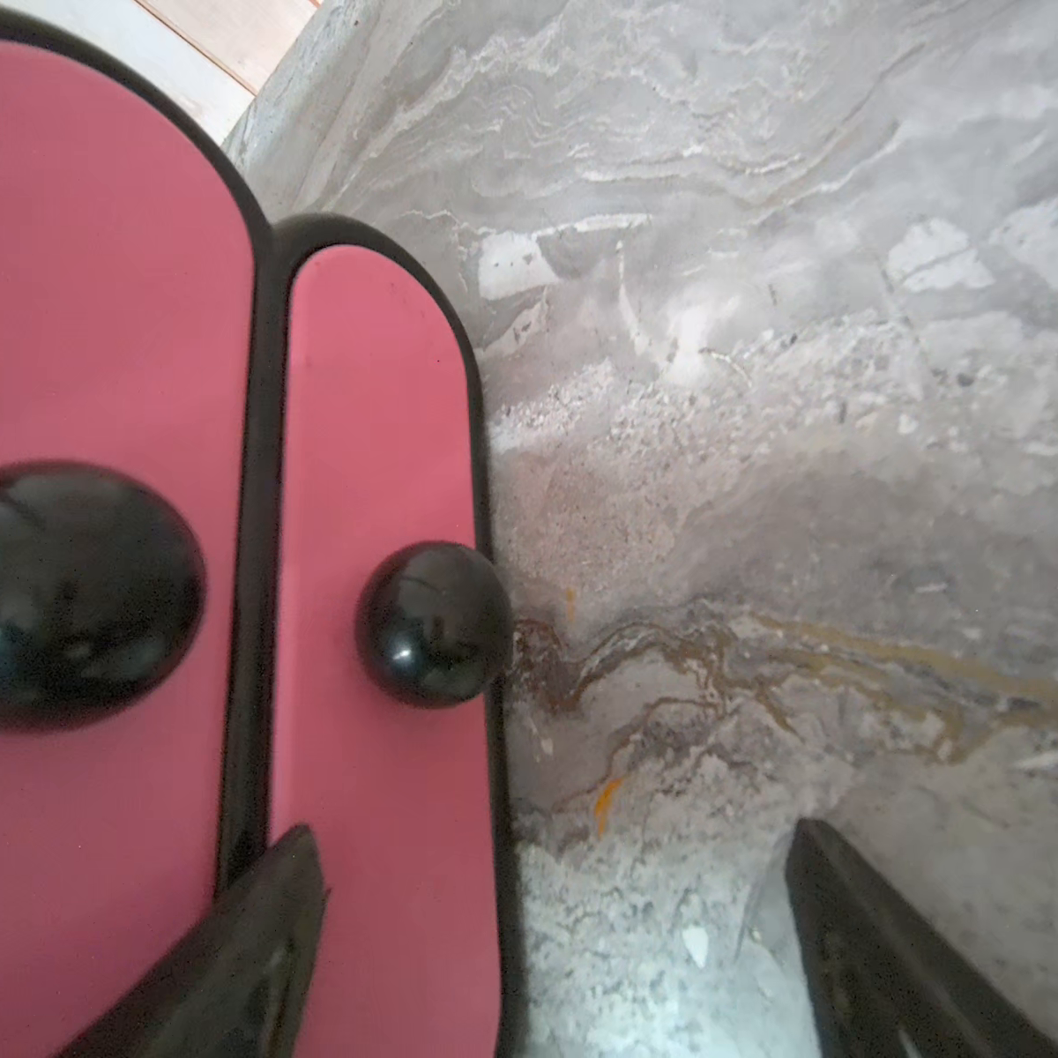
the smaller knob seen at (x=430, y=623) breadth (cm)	2.9
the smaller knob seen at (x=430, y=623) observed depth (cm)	11.1
